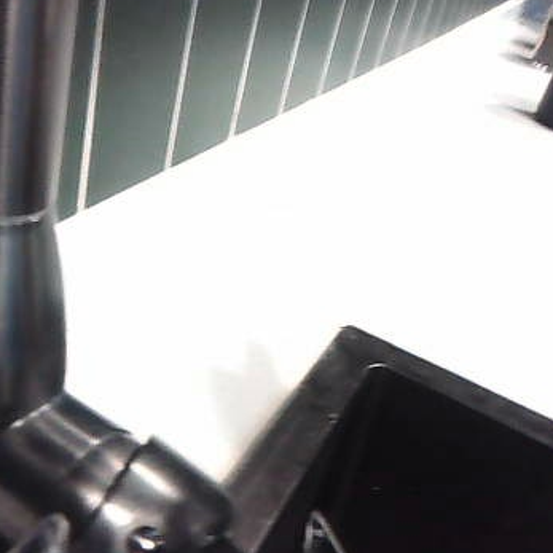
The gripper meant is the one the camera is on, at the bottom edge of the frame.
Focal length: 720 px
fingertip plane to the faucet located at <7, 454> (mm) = 65
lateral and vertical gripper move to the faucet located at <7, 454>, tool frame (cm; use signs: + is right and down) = [-5.1, 4.8]
